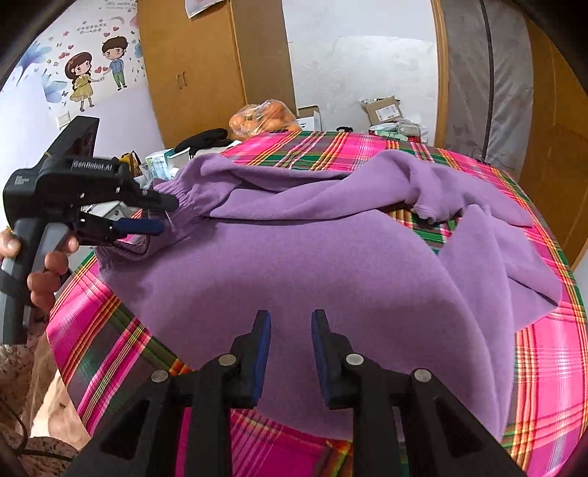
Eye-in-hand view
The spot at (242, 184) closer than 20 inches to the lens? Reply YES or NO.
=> YES.
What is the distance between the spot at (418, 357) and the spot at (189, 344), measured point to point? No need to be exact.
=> Approximately 6 inches.
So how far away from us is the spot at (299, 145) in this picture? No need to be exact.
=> Approximately 19 inches.
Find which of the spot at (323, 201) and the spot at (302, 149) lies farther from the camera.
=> The spot at (302, 149).
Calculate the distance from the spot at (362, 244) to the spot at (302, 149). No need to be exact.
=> Approximately 14 inches.
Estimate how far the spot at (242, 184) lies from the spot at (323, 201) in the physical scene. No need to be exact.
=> Approximately 4 inches.
